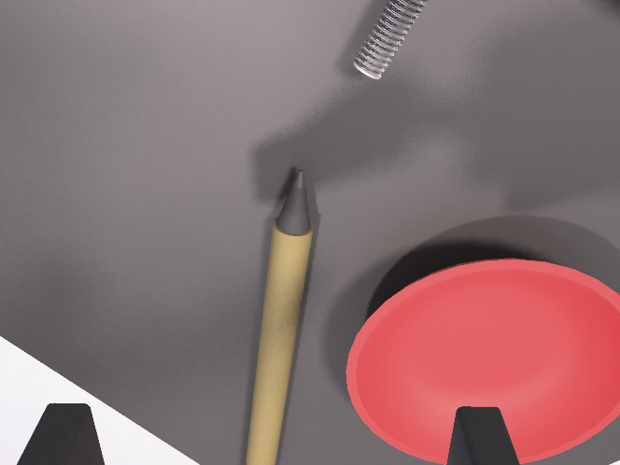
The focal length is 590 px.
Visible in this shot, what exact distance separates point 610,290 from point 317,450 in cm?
12.9

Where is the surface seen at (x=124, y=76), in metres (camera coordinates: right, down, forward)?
(-0.049, -0.041, 0.155)

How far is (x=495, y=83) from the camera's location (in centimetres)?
15.0

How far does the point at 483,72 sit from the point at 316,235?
0.216ft

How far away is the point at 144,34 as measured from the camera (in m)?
0.148

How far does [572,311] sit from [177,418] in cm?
14.8

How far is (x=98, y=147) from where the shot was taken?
0.546ft

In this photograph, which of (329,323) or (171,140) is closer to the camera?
(171,140)

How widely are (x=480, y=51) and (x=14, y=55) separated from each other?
0.120m

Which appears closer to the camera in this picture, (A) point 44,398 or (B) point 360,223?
(B) point 360,223

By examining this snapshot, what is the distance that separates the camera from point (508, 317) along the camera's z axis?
7.32 inches

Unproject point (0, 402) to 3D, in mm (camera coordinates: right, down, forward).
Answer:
(-816, 449, 1547)

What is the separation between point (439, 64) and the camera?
14.8 centimetres

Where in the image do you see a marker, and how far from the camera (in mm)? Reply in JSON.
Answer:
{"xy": [278, 331], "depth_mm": 185}

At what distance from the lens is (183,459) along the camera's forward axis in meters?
1.632

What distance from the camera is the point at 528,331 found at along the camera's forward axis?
18.8 cm

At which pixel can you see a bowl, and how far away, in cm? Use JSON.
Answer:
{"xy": [497, 356], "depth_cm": 19.5}

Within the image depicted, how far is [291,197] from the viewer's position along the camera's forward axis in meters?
0.162
